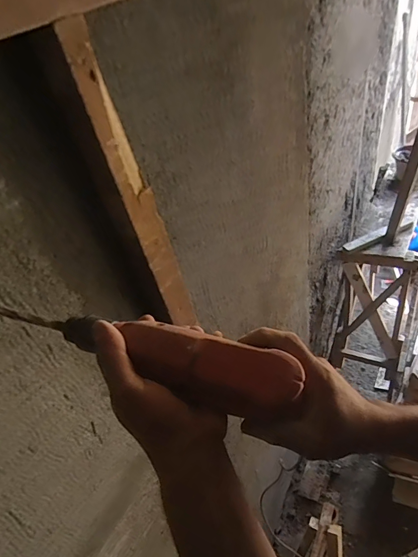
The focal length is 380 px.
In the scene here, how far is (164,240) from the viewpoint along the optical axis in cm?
61.2

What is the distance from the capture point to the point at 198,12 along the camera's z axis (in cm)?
68.1

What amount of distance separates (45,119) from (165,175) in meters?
0.23

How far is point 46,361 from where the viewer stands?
50.3cm

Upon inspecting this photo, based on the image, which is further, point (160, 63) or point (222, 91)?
point (222, 91)

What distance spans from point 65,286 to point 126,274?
11.1 cm

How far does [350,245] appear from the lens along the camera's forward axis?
6.485 feet

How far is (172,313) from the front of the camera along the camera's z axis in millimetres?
661

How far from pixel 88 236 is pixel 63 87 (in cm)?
16.4

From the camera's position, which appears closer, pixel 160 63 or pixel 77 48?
pixel 77 48

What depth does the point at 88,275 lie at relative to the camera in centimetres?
54.6

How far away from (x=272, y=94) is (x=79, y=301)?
2.332 ft

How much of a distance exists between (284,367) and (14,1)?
38.0 centimetres

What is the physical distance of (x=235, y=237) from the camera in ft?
3.07

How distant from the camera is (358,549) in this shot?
6.691 ft

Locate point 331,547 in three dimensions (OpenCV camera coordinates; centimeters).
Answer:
(43.6, 97.0, 116.3)

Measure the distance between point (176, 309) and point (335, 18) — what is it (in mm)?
1201

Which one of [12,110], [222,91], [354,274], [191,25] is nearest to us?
[12,110]

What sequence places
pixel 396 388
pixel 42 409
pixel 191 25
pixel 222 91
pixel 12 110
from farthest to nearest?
pixel 396 388
pixel 222 91
pixel 191 25
pixel 42 409
pixel 12 110

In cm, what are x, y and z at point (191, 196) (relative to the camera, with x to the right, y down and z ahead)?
(-2.2, -14.0, 74.5)

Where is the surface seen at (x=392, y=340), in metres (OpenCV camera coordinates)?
(1.164, 0.404, 2.201)

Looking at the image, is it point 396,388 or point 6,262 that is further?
point 396,388

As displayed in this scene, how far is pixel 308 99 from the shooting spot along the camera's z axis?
1.21 metres
